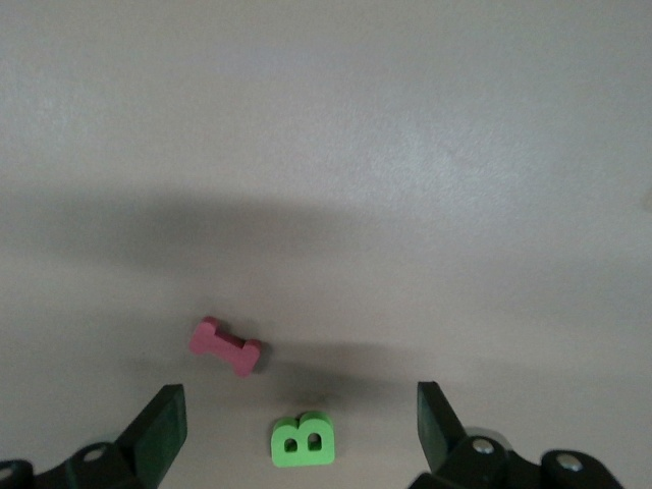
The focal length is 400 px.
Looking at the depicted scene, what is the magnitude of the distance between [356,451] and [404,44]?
0.201 m

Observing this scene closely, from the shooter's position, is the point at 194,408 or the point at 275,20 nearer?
the point at 275,20

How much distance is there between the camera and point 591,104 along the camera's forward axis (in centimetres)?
18.3

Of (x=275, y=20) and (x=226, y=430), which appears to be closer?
(x=275, y=20)

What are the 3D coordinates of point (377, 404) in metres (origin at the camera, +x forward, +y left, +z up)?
(0.200, -0.025, -0.081)

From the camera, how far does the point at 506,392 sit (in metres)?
0.201

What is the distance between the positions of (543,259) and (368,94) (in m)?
0.117

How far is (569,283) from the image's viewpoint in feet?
0.638

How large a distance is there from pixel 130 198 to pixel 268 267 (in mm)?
72

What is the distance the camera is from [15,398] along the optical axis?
0.195 metres

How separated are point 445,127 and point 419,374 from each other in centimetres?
12.1

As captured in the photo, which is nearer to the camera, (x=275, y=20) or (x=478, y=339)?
(x=275, y=20)

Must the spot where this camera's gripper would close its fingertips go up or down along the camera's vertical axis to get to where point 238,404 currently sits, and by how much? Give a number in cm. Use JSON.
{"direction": "down", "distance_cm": 2.0}

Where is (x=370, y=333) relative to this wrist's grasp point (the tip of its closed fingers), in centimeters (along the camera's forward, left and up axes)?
(3.1, -3.2, 1.6)

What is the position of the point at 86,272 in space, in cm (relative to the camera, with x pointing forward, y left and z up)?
(18.7, 11.6, -1.3)

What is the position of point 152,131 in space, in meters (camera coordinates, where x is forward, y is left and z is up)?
(0.180, 0.081, 0.052)

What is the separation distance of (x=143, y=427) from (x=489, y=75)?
7.72 inches

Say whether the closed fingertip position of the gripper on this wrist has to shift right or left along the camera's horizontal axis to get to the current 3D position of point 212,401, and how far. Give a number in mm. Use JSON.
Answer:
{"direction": "left", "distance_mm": 48}

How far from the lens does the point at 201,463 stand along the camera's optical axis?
0.202m

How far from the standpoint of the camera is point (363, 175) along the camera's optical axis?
0.606ft

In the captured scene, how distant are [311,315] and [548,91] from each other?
6.06 inches

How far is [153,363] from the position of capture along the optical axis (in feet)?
0.636

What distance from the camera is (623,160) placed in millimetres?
187

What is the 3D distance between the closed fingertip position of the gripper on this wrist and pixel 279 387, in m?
0.038

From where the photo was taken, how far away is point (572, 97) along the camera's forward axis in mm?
183
